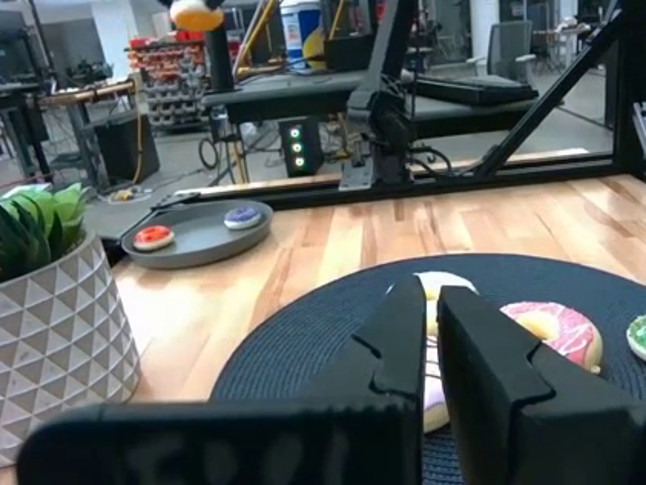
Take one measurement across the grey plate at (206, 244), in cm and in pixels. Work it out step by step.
True size ≈ 18.5 cm
Opposite edges: (125, 250), (270, 219)
Apparent size = √((270 - 125)² + (250 - 219)²) = 148 px
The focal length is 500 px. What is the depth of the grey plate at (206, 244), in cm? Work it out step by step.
Depth = focal length × true size / apparent size = 500 × 18.5 / 148 = 62.5 cm
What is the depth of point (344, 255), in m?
0.599
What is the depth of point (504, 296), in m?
0.469
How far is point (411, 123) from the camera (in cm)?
76.2
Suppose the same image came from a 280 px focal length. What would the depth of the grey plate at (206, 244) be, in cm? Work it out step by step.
Depth = focal length × true size / apparent size = 280 × 18.5 / 148 = 35.0 cm
